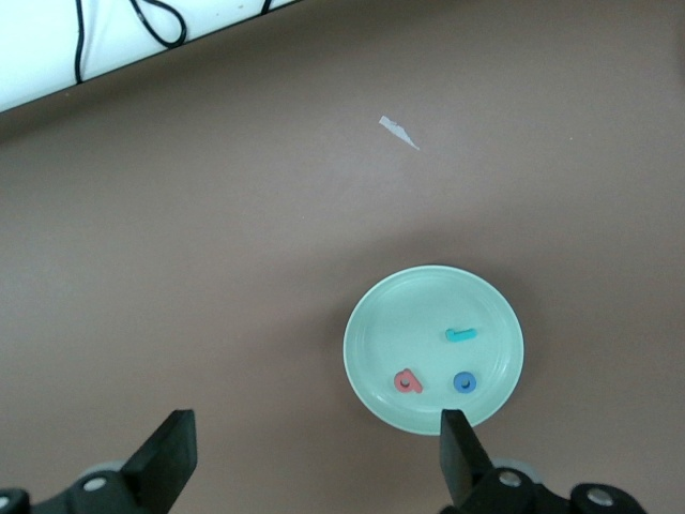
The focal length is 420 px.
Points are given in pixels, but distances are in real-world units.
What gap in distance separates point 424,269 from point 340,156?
155 millimetres

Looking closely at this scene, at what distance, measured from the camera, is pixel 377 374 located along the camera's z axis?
1.599 feet

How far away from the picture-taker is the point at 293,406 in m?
0.51

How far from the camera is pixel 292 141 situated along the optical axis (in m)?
0.47

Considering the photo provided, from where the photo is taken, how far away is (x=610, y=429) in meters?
0.48

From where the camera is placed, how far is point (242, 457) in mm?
529

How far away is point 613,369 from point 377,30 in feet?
1.51

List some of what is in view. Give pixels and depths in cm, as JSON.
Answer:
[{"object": "green plate", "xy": [407, 322], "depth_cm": 47.9}]

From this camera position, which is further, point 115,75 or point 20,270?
point 20,270

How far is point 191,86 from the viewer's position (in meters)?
0.47

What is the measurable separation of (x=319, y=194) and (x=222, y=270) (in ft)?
0.49

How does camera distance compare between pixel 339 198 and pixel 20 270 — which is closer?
pixel 339 198

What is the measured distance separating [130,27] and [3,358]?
17.71 inches

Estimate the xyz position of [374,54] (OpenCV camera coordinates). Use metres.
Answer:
(0.030, -0.223, 0.443)

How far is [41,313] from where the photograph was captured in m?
0.53

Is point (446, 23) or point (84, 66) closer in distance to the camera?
point (446, 23)

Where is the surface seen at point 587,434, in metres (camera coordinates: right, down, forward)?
(0.283, 0.202, 0.481)

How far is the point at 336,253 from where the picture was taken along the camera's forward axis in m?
0.48
